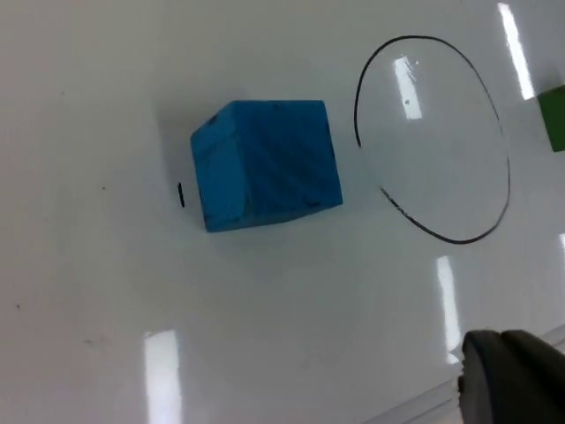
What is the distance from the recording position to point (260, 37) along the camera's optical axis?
31.0 cm

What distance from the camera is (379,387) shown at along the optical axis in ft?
1.000

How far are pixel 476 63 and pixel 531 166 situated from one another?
9.0cm

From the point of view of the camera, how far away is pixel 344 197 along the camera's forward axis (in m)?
0.319

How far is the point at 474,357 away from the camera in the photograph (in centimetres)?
11.0

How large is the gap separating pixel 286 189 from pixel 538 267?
255mm

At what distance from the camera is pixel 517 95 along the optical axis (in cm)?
43.2

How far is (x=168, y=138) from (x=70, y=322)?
0.098 metres

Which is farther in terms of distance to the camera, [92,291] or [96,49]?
[96,49]

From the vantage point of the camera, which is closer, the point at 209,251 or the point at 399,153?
the point at 209,251

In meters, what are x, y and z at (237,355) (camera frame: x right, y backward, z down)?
(-0.024, -0.265, 0.065)

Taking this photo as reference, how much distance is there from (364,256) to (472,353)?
0.681 feet

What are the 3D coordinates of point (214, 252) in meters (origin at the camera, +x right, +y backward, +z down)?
(-0.036, -0.269, 0.015)

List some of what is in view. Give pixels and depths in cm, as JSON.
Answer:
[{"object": "blue cube", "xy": [266, 162], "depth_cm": 23.1}, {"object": "circle", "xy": [433, 136], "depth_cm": 37.0}]

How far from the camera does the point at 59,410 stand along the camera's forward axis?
0.220m

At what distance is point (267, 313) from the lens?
10.92 inches

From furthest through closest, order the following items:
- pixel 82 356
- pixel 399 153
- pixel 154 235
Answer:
pixel 399 153 > pixel 154 235 > pixel 82 356

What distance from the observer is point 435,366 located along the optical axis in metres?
0.330
